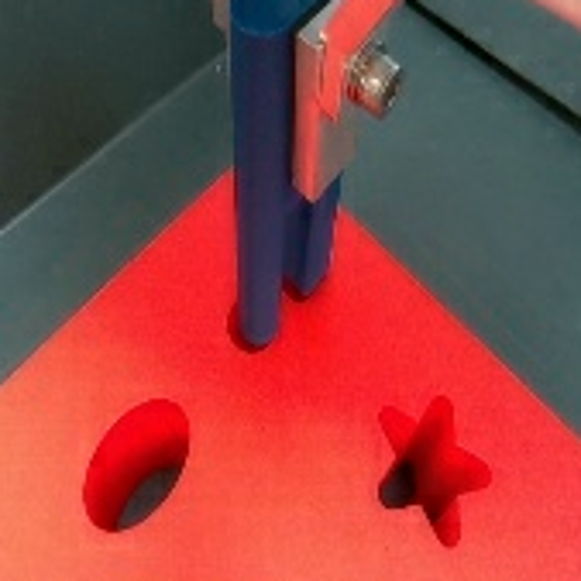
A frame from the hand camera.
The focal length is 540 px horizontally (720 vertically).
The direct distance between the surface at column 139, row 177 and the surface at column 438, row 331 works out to 6.6 inches.
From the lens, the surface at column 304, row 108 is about 5.0 inches away.
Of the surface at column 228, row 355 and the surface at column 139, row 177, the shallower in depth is the surface at column 228, row 355.
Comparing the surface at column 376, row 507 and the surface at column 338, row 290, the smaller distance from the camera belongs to the surface at column 376, row 507.
